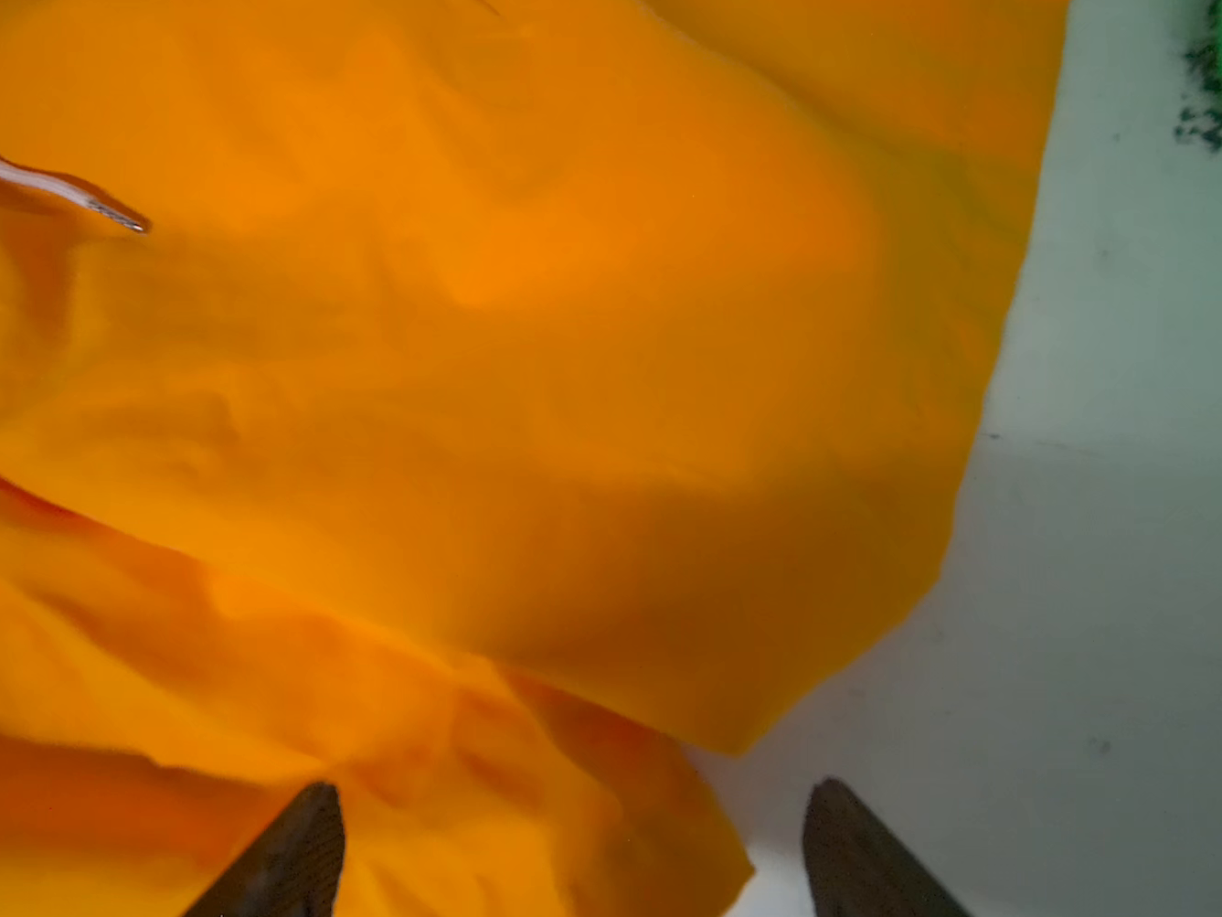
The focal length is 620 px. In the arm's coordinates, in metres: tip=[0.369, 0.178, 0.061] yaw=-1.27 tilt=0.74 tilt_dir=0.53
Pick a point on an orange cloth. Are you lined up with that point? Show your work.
Orange cloth: pixel (429, 478)
Spot straight below the gripper: (605, 759)
Error right in the picture ≈ -0.038 m
Error up in the picture ≈ 0.057 m
Picture right, in the arm's axes = (cos(yaw), sin(yaw)) = (cos(-1.27), sin(-1.27)) = (0.296, -0.955)
Picture up, in the arm's axes = (-sin(yaw), cos(yaw)) = (0.955, 0.296)
Move = error right × picture right + error up × picture up = -0.038 × (0.296, -0.955) + 0.057 × (0.955, 0.296) = (0.043, 0.053) m
Goal = tip + move = (0.369, 0.178) + (0.043, 0.053) = (0.412, 0.231) m
Distance to move = √(0.043² + 0.053²) = 0.068 m
Lined up (within 0.02 m)? 0.068 ≥ 0.02, so no
